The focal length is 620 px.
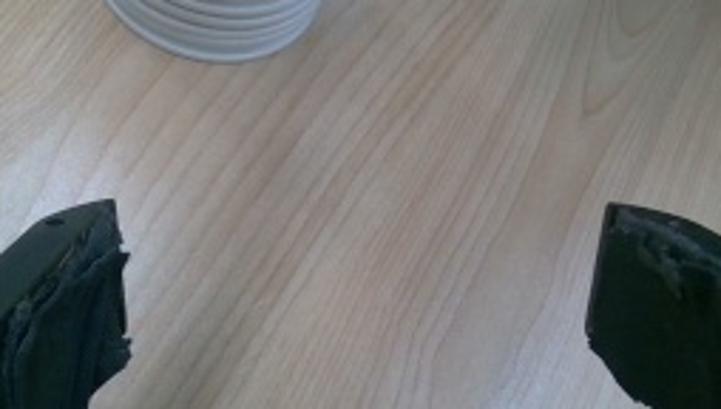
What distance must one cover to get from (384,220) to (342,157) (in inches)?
0.88

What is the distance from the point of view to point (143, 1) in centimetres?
16.3

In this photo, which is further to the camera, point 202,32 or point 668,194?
point 668,194

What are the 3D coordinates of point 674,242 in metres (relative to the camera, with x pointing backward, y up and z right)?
(-0.080, -0.005, 0.039)

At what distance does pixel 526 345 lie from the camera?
18.0 cm

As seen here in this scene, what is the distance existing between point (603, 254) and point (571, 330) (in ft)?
0.35

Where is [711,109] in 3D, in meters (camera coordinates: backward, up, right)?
(-0.246, 0.035, 0.130)

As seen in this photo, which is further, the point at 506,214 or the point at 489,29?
the point at 489,29

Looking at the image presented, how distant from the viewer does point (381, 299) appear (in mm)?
170

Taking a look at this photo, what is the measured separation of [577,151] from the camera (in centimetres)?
21.5

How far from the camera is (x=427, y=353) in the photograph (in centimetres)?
16.9

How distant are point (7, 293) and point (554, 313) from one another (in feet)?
0.52

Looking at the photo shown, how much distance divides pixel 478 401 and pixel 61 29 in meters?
0.15

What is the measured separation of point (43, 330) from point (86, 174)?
10.1 centimetres

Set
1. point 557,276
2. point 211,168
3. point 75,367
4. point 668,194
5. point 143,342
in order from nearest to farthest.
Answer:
point 75,367 < point 143,342 < point 211,168 < point 557,276 < point 668,194

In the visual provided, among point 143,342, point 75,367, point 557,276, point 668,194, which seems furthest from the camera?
point 668,194

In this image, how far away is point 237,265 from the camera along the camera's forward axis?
0.524 feet

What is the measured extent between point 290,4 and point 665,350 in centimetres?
12.9

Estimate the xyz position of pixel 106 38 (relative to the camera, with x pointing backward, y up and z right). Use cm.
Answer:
(-17.2, 4.8, -7.3)

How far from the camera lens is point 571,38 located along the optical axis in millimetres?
235

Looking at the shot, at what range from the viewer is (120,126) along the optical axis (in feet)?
0.54

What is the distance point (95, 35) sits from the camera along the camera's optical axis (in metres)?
0.17

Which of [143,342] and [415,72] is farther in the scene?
[415,72]
